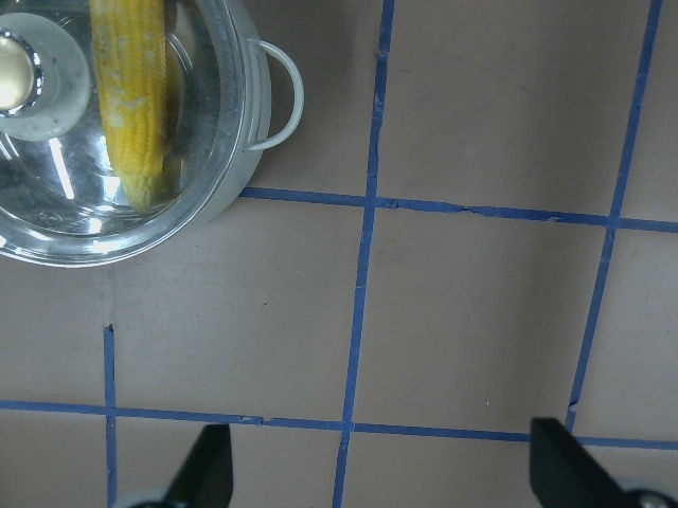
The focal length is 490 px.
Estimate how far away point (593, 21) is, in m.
0.433
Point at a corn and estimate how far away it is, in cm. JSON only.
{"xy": [128, 26], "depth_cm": 33.9}
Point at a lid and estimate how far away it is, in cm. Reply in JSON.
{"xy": [121, 113], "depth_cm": 35.2}
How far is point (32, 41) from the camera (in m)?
0.266
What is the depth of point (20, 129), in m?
0.276
